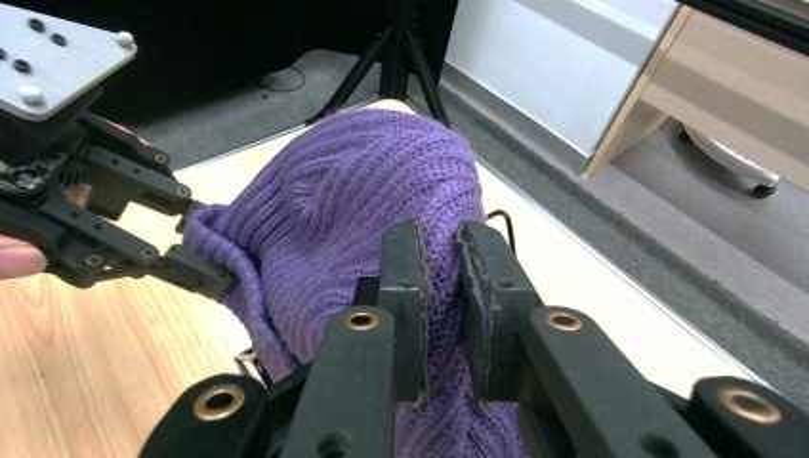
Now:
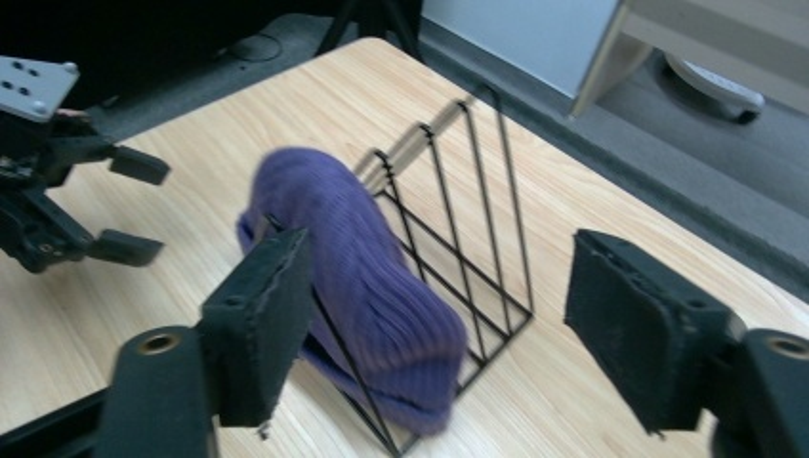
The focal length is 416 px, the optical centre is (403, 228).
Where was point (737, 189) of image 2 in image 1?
[749, 265]
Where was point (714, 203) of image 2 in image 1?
[725, 277]
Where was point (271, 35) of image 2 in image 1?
[297, 67]
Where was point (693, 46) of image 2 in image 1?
[711, 121]
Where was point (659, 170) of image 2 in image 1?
[670, 238]
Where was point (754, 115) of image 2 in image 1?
[770, 190]
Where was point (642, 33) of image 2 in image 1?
[660, 102]
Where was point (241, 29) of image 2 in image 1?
[268, 60]
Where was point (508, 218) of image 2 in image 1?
hidden
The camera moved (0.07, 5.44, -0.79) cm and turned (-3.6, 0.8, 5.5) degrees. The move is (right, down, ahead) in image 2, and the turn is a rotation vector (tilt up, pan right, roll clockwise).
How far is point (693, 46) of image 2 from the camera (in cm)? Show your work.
Same point in image 1: (711, 121)
Lens distortion: small
Corrected for the turn = (711, 121) rotated by (3.6, -0.8, -5.5) degrees = (695, 65)
Parallax in y = 65 - 46 = 19 px
Pixels from centre = 65 - 228 = -163 px
Depth = (focal length × move down - pixels from centre × move ahead) / parallax = (416 × 5.44 - (-163) × (-0.79)) / 19 = (2263.04 - 128.77) / 19 = 2134.27 / 19 = 112.3 cm
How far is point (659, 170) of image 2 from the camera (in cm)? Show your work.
Same point in image 1: (670, 238)
Lens distortion: small
Corrected for the turn = (670, 238) rotated by (3.6, -0.8, -5.5) degrees = (661, 187)
Parallax in y = 187 - 170 = 17 px
Pixels from centre = 187 - 228 = -41 px
Depth = (focal length × move down - pixels from centre × move ahead) / parallax = (416 × 5.44 - (-41) × (-0.79)) / 17 = (2263.04 - 32.39) / 17 = 2230.65 / 17 = 131.2 cm
